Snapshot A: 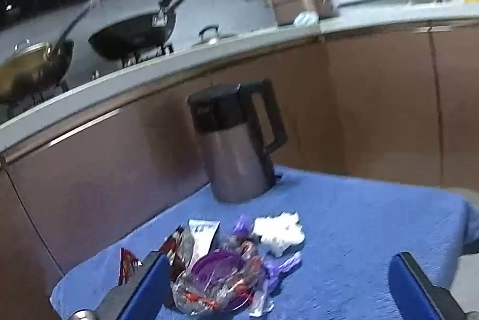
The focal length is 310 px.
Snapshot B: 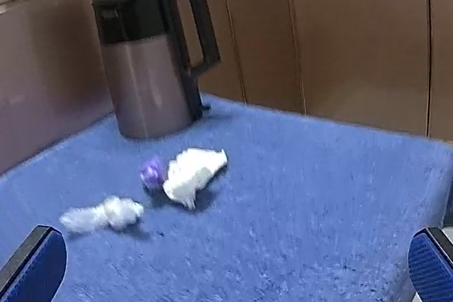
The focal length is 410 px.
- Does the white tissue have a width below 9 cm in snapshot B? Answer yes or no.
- Yes.
